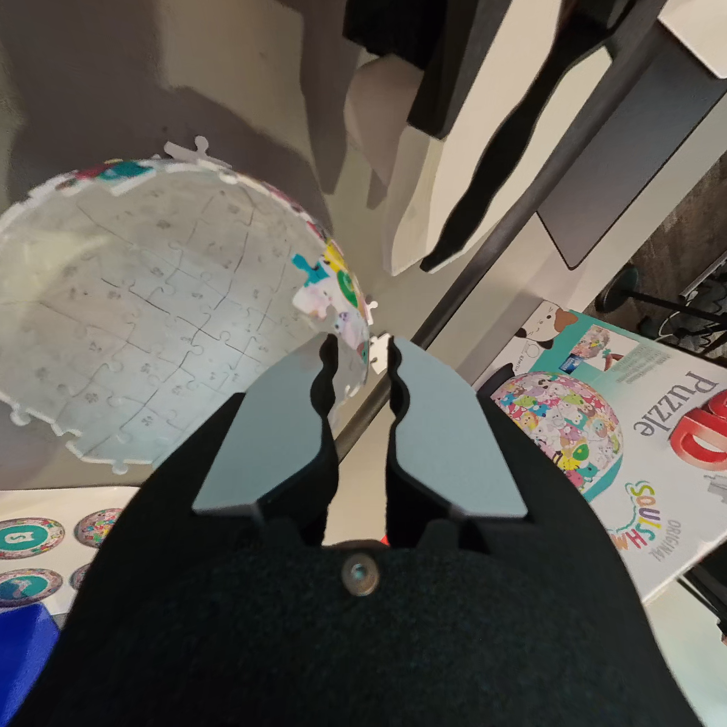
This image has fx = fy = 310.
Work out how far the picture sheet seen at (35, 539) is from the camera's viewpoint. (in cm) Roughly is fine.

About 21 cm.

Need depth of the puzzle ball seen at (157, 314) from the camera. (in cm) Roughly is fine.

It's roughly 15 cm from the lens.

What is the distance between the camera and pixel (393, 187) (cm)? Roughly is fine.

Around 11 cm.

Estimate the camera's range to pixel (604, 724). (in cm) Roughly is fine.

Roughly 4 cm from the viewpoint.

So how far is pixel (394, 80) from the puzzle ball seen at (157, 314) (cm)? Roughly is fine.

Close to 14 cm.

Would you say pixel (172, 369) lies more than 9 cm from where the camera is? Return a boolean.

true

